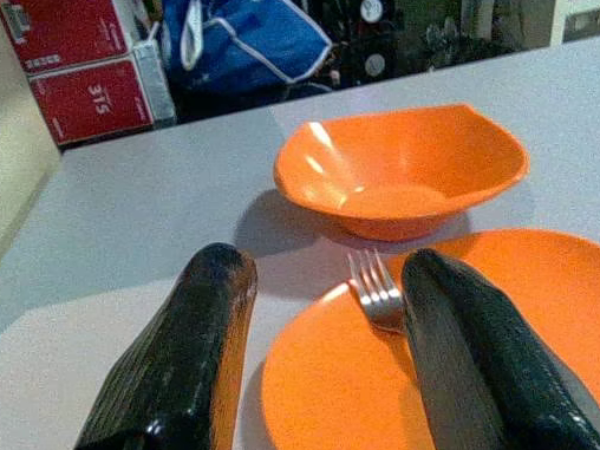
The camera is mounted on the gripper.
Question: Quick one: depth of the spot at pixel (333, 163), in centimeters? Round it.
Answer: Roughly 43 cm

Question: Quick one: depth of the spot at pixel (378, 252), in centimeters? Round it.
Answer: Roughly 35 cm

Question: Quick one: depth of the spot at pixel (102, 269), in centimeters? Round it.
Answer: Roughly 39 cm

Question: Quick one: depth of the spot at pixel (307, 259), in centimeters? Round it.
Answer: Roughly 36 cm

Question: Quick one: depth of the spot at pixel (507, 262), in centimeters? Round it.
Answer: Roughly 31 cm

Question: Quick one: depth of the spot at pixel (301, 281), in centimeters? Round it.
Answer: Roughly 33 cm

